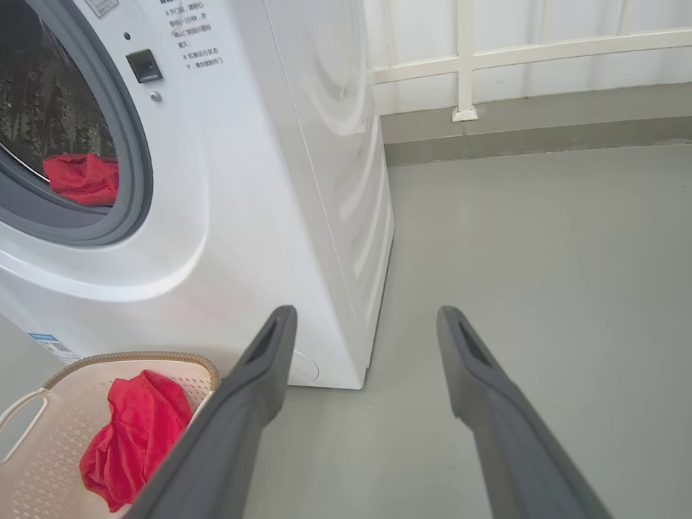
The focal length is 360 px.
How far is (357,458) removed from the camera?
43.8 centimetres

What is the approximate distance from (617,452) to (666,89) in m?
0.965

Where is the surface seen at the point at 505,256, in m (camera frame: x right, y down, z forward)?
(0.291, -0.006, 0.639)

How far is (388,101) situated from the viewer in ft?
3.348

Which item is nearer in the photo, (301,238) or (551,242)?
(301,238)

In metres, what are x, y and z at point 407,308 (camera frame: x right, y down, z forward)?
(0.104, 0.082, 0.601)

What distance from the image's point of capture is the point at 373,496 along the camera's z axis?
401mm

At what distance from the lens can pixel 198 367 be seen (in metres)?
0.456

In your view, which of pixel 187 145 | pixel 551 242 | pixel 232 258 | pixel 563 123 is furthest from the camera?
pixel 563 123

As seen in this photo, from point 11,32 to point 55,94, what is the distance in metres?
0.087

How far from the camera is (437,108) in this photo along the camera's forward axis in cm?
100.6

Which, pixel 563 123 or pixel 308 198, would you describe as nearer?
pixel 308 198

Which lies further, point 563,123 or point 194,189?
point 563,123

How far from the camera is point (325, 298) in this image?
36.5 centimetres

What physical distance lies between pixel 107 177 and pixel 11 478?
15.02 inches

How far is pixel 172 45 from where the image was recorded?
0.748ft

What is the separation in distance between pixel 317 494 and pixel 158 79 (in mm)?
453

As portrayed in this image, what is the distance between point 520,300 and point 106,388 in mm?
645

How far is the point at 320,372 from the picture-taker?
47.4 centimetres

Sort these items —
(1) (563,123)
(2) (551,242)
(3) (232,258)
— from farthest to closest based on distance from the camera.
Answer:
(1) (563,123) → (2) (551,242) → (3) (232,258)

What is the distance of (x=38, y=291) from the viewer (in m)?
0.473

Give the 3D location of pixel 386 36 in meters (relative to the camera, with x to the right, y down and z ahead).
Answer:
(0.103, -0.569, 0.885)

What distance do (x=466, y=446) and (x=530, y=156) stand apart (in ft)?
2.414
